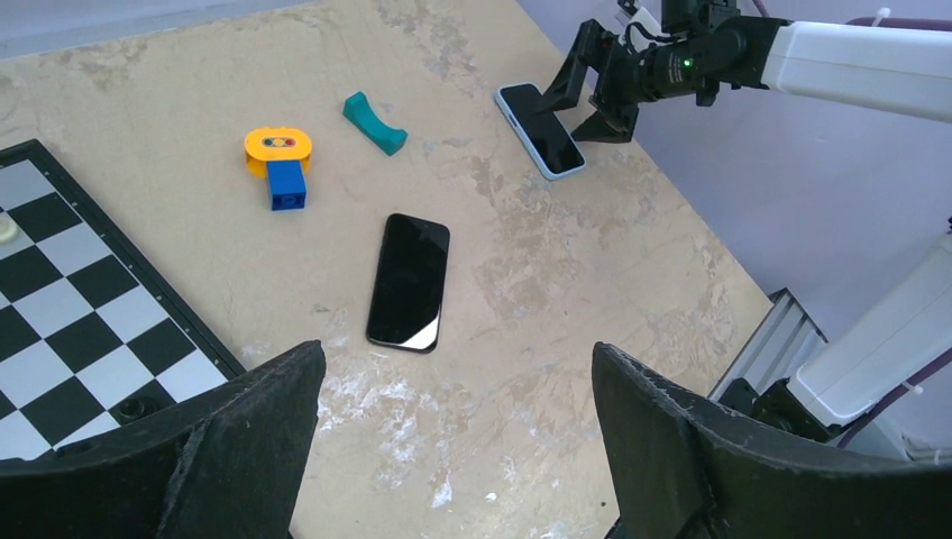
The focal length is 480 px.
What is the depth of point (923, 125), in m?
0.528
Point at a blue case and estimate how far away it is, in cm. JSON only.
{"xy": [550, 174], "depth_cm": 63.8}
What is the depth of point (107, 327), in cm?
36.8
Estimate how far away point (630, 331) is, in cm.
59.0
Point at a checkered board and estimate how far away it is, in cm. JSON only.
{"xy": [107, 341], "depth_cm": 36.4}
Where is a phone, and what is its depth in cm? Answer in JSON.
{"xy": [414, 249], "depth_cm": 51.4}
